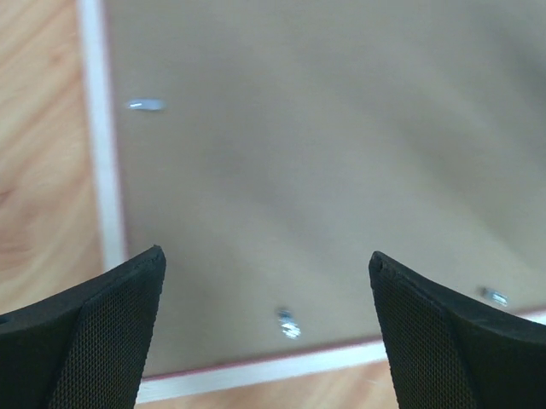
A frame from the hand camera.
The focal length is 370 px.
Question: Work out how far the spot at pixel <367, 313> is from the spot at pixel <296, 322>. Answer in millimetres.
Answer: 56 millimetres

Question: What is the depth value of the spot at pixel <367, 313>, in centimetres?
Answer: 28.6 centimetres

